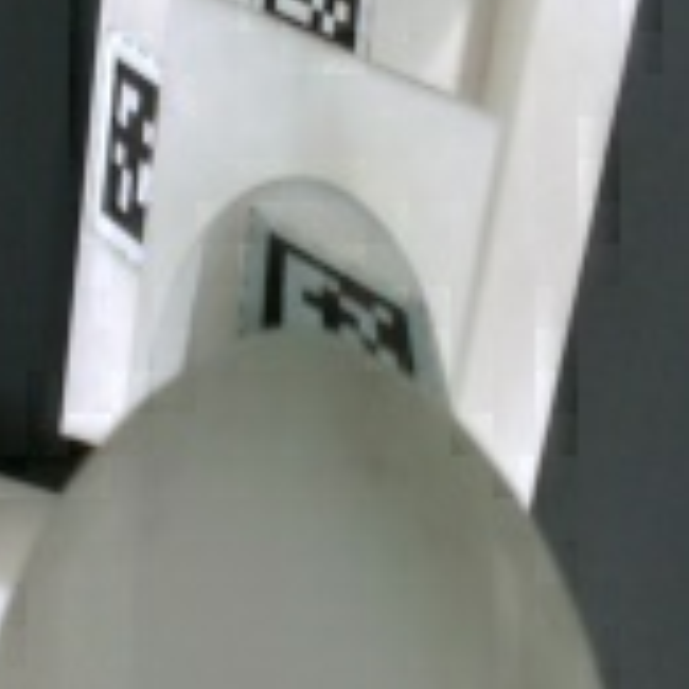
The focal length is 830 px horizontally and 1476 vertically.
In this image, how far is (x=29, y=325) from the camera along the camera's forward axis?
19.7cm

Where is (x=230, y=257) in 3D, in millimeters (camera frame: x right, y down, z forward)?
(-17, -7, 121)

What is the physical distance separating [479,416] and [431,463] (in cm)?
10.7

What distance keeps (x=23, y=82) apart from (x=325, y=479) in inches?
5.39

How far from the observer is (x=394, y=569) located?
74 millimetres

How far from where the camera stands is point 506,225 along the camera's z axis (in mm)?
178

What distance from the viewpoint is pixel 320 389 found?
0.08 meters

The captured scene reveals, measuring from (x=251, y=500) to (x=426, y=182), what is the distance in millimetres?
73

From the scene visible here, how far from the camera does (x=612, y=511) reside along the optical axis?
230mm

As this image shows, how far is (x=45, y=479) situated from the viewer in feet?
0.67

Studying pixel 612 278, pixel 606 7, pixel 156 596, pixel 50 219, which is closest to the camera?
pixel 156 596

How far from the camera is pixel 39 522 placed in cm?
19.4

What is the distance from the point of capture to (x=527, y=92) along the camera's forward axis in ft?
0.57

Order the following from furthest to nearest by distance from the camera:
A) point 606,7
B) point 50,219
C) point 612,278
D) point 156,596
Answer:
1. point 612,278
2. point 50,219
3. point 606,7
4. point 156,596

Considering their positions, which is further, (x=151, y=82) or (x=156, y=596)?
(x=151, y=82)

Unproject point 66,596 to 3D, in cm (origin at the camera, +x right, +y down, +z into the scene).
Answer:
(-2.6, 1.3, 7.5)

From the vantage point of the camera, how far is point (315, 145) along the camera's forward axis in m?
0.14

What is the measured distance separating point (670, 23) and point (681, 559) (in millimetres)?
83

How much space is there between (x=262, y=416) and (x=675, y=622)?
7.54 inches

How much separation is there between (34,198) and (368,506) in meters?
0.14

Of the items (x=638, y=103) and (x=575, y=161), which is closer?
(x=575, y=161)

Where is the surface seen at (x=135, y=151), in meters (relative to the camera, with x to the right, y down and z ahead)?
(-0.045, -0.024, 0.179)

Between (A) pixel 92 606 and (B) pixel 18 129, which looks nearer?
(A) pixel 92 606
